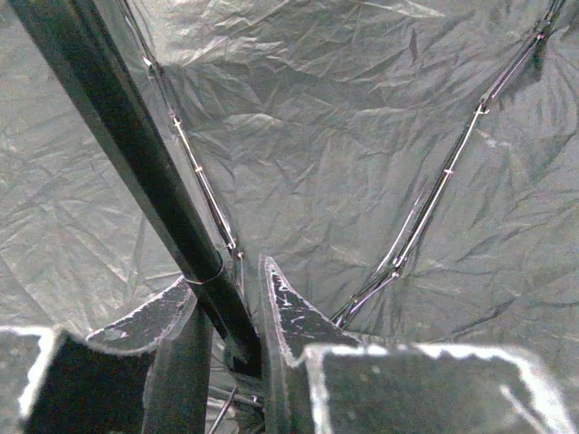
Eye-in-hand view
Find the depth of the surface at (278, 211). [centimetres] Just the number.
28.0
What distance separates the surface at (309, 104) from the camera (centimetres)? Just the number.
31.2
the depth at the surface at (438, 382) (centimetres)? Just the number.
3.4
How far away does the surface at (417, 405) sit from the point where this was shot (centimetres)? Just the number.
3.2
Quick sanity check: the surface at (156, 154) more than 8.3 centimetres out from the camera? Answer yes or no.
No
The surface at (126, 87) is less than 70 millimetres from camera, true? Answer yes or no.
Yes
